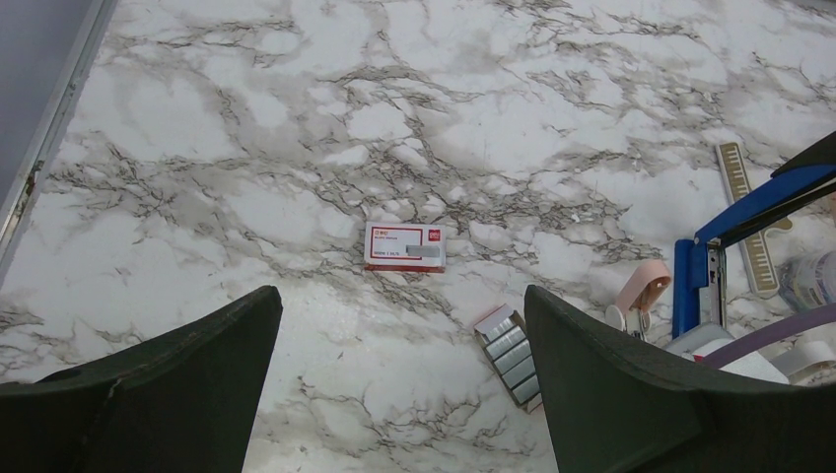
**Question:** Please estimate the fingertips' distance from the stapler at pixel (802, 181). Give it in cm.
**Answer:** Around 30.4 cm, I'd say.

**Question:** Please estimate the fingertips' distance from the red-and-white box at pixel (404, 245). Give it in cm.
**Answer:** Around 20.7 cm, I'd say.

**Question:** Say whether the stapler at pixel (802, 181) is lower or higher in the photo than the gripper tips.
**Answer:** In the photo, the stapler at pixel (802, 181) appears higher than the gripper tips.

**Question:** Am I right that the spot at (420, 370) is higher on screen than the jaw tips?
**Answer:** No.

